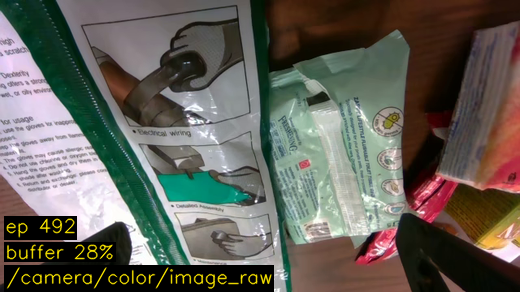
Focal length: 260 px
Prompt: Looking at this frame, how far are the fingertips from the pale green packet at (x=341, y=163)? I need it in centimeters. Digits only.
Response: 5.9

